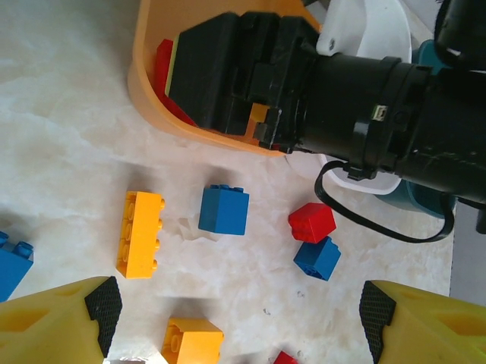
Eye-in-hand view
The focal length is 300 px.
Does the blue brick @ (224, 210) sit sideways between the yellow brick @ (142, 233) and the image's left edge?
no
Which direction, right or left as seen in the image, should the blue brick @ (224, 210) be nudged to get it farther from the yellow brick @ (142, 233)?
right
